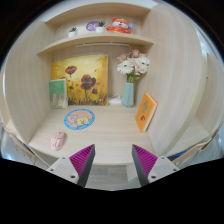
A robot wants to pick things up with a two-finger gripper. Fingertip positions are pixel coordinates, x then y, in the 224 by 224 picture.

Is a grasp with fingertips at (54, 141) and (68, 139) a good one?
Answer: No

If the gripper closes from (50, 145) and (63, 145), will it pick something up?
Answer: Yes

